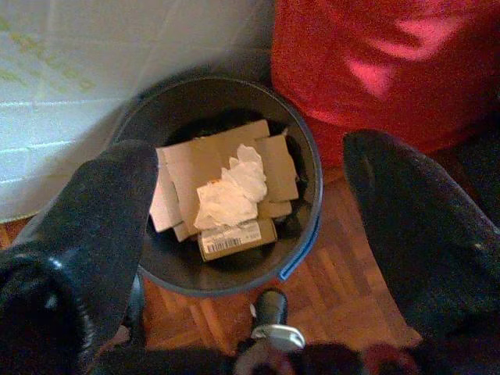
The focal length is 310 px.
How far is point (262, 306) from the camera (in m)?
0.63
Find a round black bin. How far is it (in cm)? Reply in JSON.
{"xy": [170, 269], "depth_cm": 45.3}
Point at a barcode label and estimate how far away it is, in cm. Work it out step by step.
Position in the image: (216, 240)
Edge pixels: (201, 243), (259, 230)
Apparent span = √((259 − 201)² + (243 − 230)²) = 59 px
True span ≈ 9.6 cm
Depth = focal length × true span ÷ apparent span = 310 × 9.6 ÷ 59 = 50.4 cm
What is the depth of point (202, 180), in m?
0.53
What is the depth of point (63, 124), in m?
0.40
